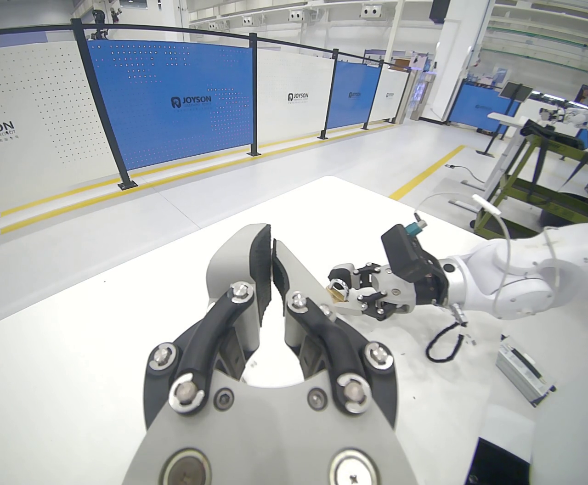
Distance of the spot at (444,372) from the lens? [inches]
Approximately 12.3 in

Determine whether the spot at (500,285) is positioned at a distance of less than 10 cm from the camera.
No

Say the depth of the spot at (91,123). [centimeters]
Approximately 151.1 cm

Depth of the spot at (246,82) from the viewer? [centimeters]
Approximately 218.9 cm

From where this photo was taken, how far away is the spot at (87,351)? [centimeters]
Approximately 30.0 cm

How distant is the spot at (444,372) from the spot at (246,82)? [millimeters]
Approximately 2695 mm

